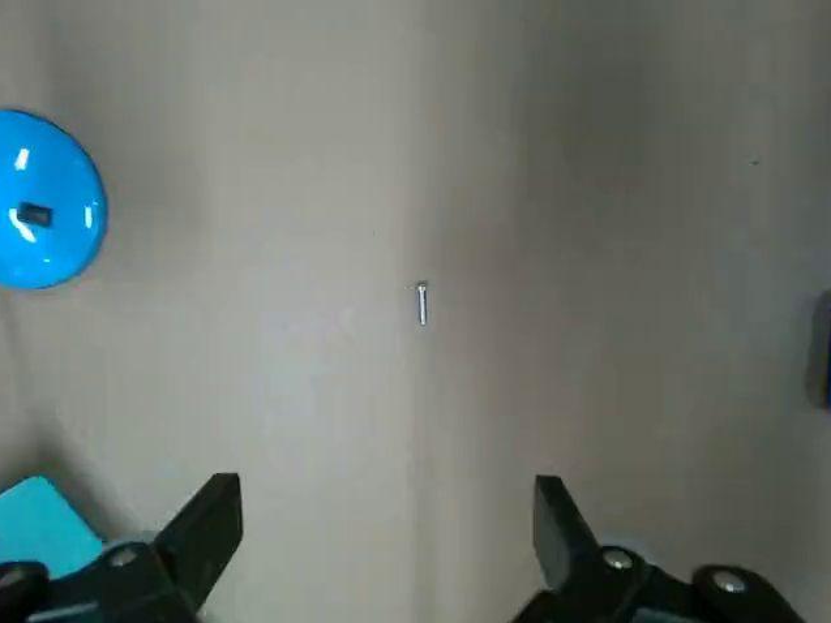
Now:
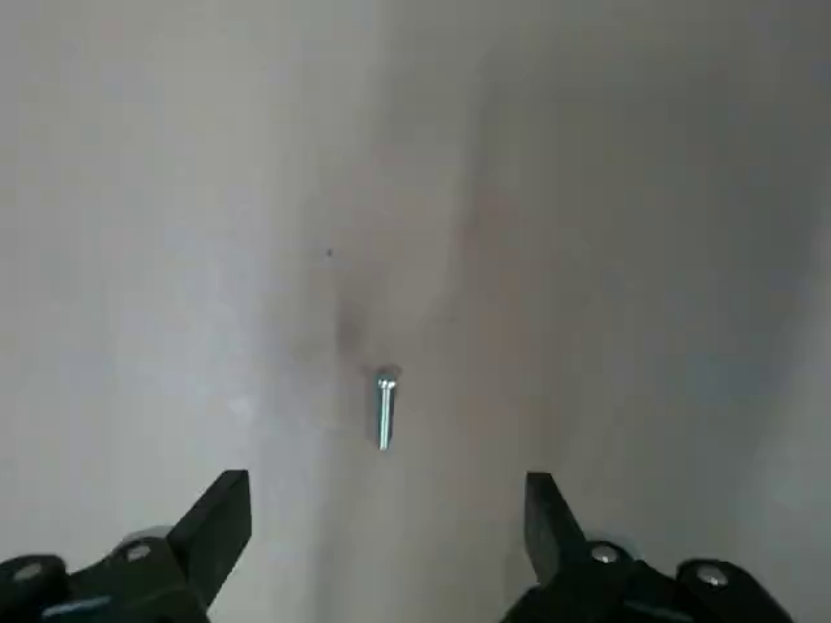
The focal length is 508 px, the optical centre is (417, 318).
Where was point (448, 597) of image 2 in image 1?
[467, 404]
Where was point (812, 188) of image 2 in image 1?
[619, 164]
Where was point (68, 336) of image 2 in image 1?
[260, 285]
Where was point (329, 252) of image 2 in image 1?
[386, 226]
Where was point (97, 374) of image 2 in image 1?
[276, 303]
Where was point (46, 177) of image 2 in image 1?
[246, 207]
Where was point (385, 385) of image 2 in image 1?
[420, 289]
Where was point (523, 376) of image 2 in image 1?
[490, 277]
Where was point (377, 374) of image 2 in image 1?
[416, 285]
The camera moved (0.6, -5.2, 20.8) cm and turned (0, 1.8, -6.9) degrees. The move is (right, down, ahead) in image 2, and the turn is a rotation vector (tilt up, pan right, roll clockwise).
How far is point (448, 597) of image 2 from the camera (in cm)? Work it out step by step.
Match in image 1: (467, 404)
Lens distortion: small
Corrected for the turn = (467, 404) rotated by (0, -1.8, 6.9) degrees = (440, 408)
Shift in y = 408 - 597 = -189 px
Pixels from centre = 408 - 318 = 90 px
Depth = (focal length * move down - pixels from centre * move ahead) / shift = (508 * (-5.2) - 90 * 20.8) / (-189) = (-2641.6 - 1872) / (-189) = -4513.6 / (-189) = 23.9 cm
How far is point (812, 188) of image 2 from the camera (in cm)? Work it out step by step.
Match in image 1: (619, 164)
Lens distortion: small
Corrected for the turn = (619, 164) rotated by (0, -1.8, 6.9) degrees = (618, 190)
Shift in x = 618 - 812 = -194 px
Pixels from centre = 618 - 417 = 201 px
Depth = (focal length * move right - pixels from centre * move ahead) / shift = (508 * 0.6 - 201 * 20.8) / (-194) = (304.8 - 4180.8) / (-194) = -3876 / (-194) = 20.0 cm
